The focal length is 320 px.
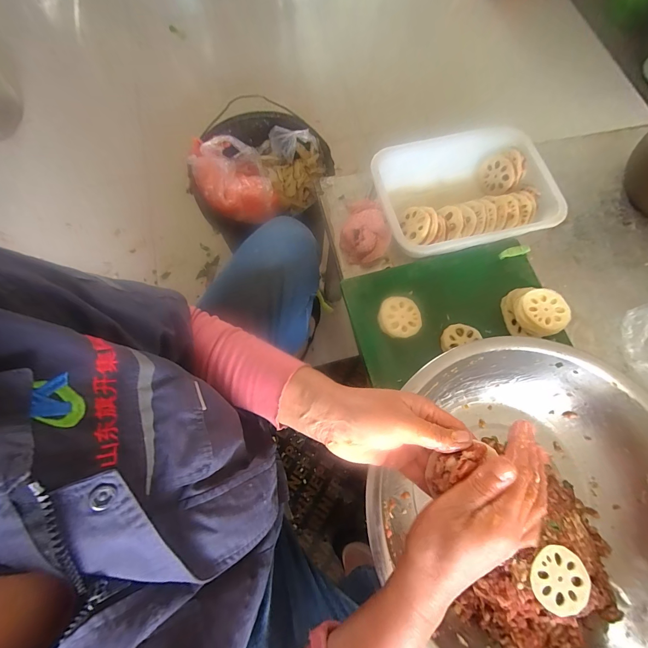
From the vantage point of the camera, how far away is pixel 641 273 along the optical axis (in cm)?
55.3

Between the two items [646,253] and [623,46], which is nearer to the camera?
[646,253]

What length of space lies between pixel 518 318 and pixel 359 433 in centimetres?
34.6

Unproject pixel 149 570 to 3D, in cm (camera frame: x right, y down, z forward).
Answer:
(-10.2, 14.4, 18.7)

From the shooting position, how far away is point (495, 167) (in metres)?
0.572

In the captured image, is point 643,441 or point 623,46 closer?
point 643,441

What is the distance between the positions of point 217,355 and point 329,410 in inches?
5.53

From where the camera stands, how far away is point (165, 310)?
0.966 ft

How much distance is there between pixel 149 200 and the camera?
1085mm

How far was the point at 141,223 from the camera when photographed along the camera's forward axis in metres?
1.056

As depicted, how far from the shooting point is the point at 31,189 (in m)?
1.067

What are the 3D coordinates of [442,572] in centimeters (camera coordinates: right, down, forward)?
(8.9, 18.7, 24.1)

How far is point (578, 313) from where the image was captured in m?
0.530

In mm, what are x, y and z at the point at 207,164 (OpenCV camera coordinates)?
(-237, -325, 651)

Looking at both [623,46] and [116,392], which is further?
[623,46]

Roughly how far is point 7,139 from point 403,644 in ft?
5.250

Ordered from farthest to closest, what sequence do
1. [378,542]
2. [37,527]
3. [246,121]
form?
[246,121] → [378,542] → [37,527]

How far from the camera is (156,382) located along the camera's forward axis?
22.9 centimetres

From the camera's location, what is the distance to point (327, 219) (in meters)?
0.589

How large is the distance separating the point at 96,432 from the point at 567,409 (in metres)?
0.538

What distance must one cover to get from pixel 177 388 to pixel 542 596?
1.427ft

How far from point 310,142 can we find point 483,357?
0.589 metres

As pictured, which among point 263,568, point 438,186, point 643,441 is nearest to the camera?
point 263,568
